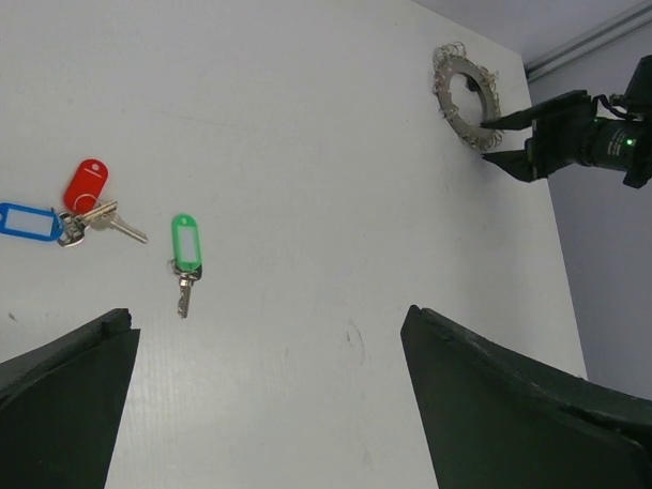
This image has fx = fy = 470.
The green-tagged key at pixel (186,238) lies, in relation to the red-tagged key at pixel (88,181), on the right side of it in the image.
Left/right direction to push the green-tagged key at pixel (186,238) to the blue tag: left.
